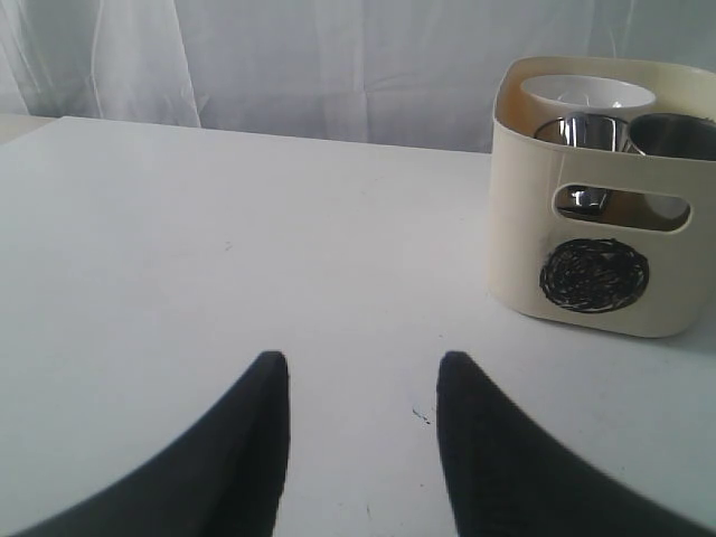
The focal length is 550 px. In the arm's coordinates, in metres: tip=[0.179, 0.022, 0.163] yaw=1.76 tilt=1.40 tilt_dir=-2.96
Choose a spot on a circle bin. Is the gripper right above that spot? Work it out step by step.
Circle bin: at (526, 224)
Spot straight below the gripper: below the picture
Offset right in the picture ≈ 0.133 m
Offset up in the picture ≈ 0.283 m
Picture right, in the arm's axes = (cos(yaw), sin(yaw)) = (cos(1.76), sin(1.76)) = (-0.188, 0.982)
Picture up, in the arm's axes = (-sin(yaw), cos(yaw)) = (-0.982, -0.188)
Move = offset right × picture right + offset up × picture up = 0.133 × (-0.188, 0.982) + 0.283 × (-0.982, -0.188) = (-0.303, 0.077) m
Target = tip + move = (0.179, 0.022) + (-0.303, 0.077) = (-0.124, 0.099) m
Distance to move = √((-0.303)² + 0.077²) = 0.313 m
Lined up (within 0.02 m)? 0.313 ≥ 0.02, so no
